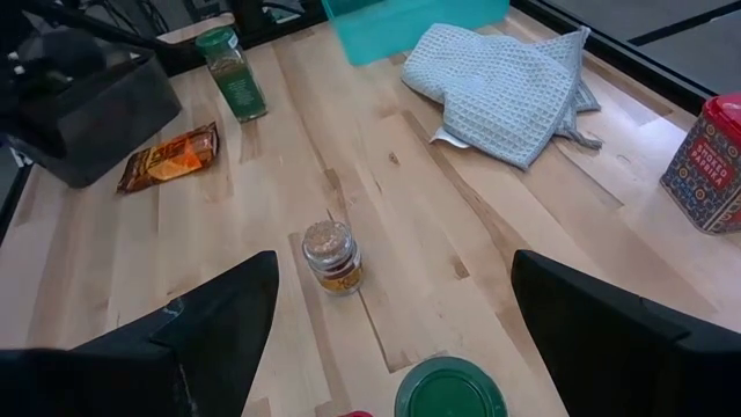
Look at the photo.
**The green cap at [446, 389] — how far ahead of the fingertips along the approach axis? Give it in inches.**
0.9 in.

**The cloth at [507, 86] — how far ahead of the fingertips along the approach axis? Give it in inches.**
12.7 in.

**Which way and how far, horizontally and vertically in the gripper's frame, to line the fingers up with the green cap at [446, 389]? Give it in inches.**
Right by 0.8 in; down by 2.7 in.

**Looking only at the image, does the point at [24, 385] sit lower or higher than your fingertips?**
Lower.

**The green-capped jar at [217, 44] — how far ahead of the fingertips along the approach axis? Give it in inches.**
14.1 in.

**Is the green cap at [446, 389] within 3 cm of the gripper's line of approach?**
No.

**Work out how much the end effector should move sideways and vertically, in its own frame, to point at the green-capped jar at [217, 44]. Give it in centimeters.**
Left by 18.2 cm; up by 7.9 cm.

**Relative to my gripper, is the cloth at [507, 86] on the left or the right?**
Right.

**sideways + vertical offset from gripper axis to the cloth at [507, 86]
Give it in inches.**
Right by 5.3 in; up by 1.4 in.

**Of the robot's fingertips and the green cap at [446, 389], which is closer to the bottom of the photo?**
The green cap at [446, 389].

